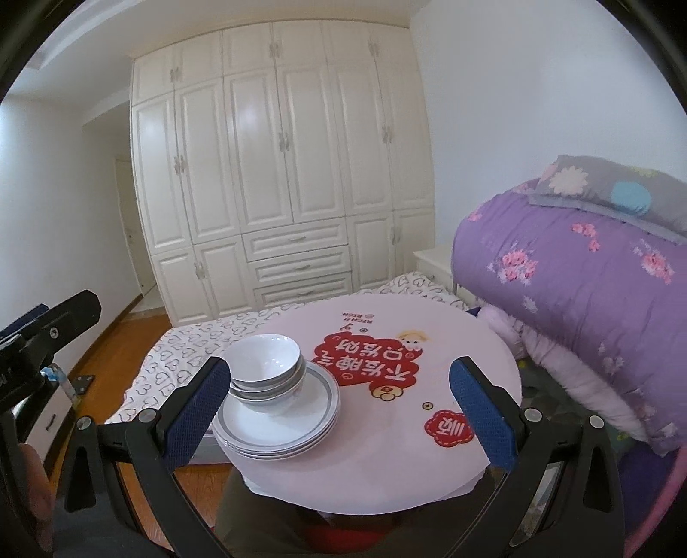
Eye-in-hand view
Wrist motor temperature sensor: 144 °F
Need depth of the point at (332, 215) from the camera.
Answer: 199.8 cm
When you look at this photo, can you tell me which of the two, the bowls seen at (266, 361) or the point at (274, 93), is positioned farther away from the camera that took it?
Answer: the point at (274, 93)
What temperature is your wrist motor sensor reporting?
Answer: 144 °F
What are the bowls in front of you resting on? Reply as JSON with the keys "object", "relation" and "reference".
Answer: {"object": "bowls", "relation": "on", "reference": "stack of plates"}
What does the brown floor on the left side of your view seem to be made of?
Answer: Wood or wood-look boards
Range to the point at (542, 217)?
Answer: 54.1 cm
What distance is the point at (313, 507) from the camera at?
Answer: 23.6 cm
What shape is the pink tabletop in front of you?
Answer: The pink tabletop is round.
